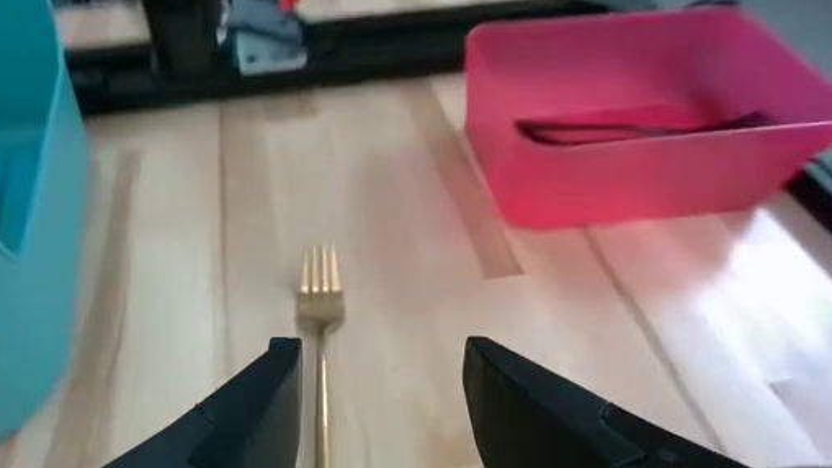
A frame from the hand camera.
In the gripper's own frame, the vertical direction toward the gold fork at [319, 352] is down.
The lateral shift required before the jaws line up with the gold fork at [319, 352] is 2.4 centimetres to the left.
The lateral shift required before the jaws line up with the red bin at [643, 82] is 20.4 centimetres to the right.
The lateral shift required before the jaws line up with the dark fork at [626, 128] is 18.8 centimetres to the right.
